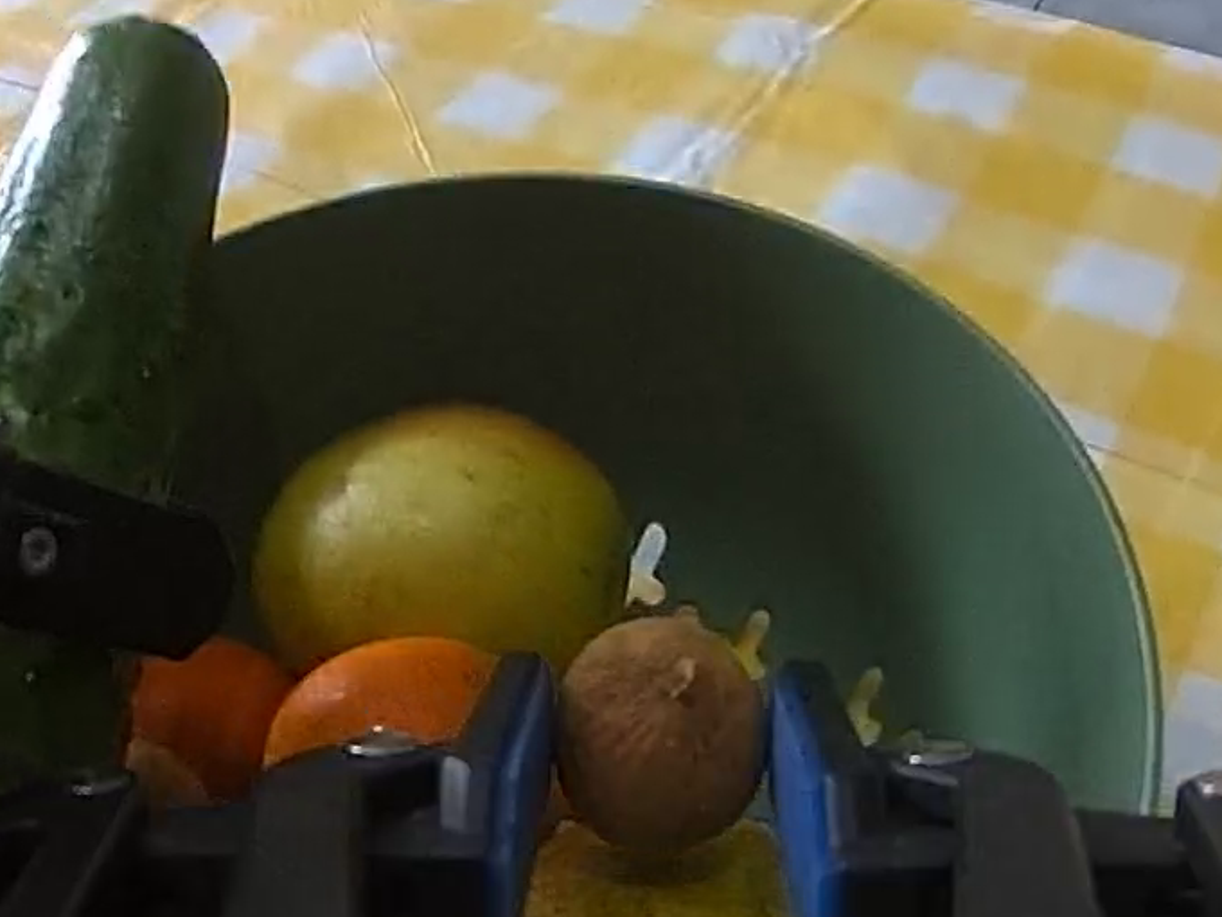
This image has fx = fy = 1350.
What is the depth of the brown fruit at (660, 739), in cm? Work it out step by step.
Actual size ≈ 2.5 cm
Edge pixels: (660, 615), (660, 853)
Size in pixels = 853 - 615 = 238 px
Distance = focal length · actual size / size in pixels = 1350 · 2.5 / 238 = 14.2 cm
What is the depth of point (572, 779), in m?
0.134
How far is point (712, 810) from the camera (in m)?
0.133
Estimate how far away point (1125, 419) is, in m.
0.286
